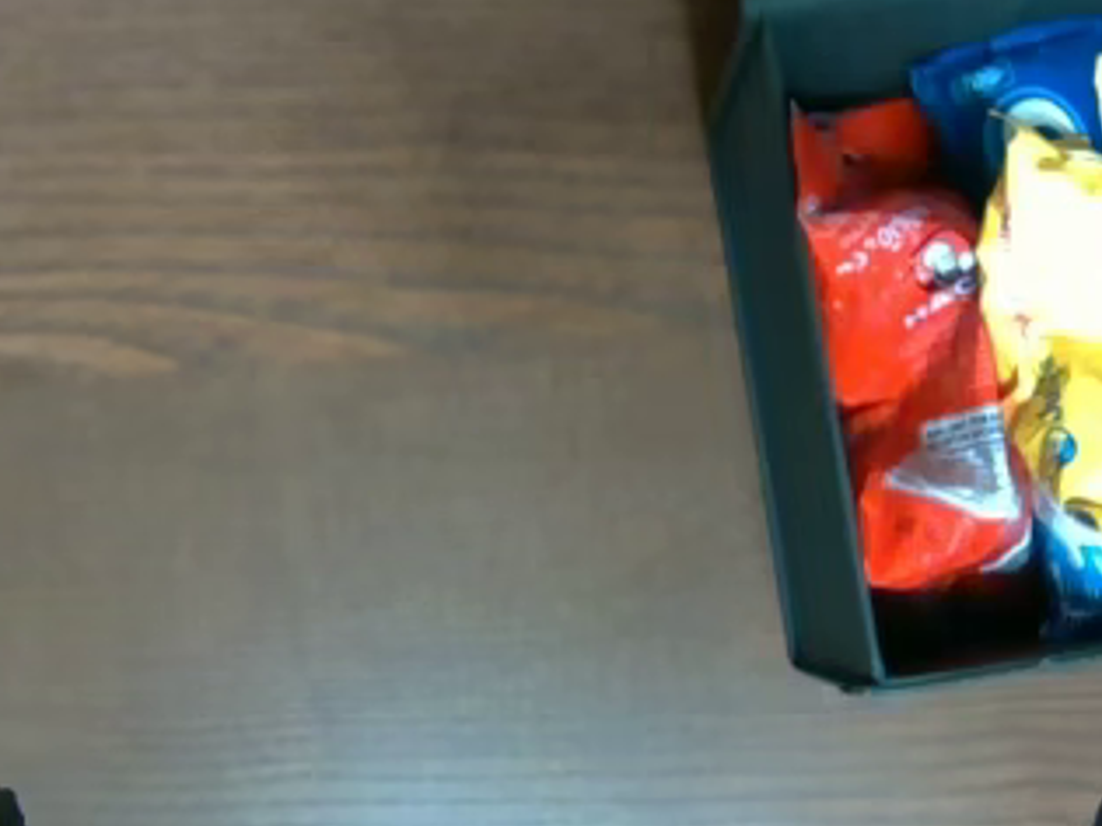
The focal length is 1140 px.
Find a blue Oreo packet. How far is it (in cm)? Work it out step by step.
Position in the image: (998, 82)
Opposite edges: (939, 132), (1093, 76)
Size in pixels = √((1093 − 939)² + (132 − 76)²) = 164 px
True size ≈ 4.5 cm
Distance from the camera = focal length × true size / size in pixels = 1140 × 4.5 / 164 = 31.3 cm
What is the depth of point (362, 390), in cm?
36.8
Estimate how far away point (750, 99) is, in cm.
31.9
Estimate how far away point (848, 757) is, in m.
0.359
